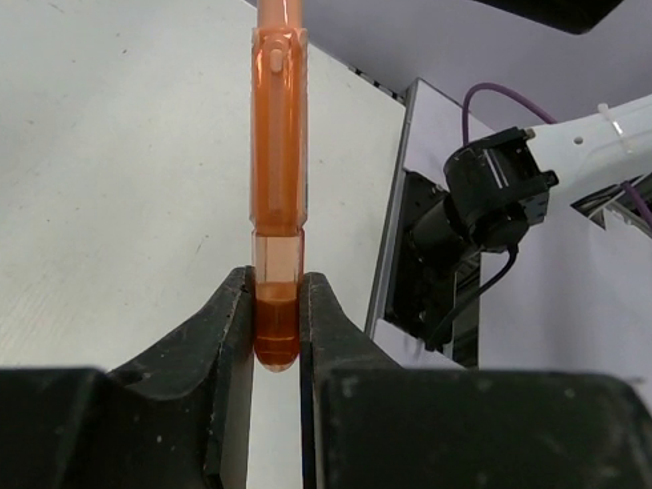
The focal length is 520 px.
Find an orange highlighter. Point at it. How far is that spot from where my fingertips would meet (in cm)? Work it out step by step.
Where the fingertips would meet: at (281, 283), depth ≈ 14.9 cm
Orange highlighter: at (278, 56), depth ≈ 11.6 cm
Ahead = object depth - fingertip depth = 11.6 - 14.9 = -3.3 cm
Right of the fingertips ≈ 0.1 cm
Down from the fingertips ≈ -5.4 cm
Distance = √(ahead² + right² + down²) = √((-3.3)² + 0.1² + (-5.4)²) = 6.3 cm
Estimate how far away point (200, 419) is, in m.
0.065
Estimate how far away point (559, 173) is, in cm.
41.3
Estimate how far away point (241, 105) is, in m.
0.522
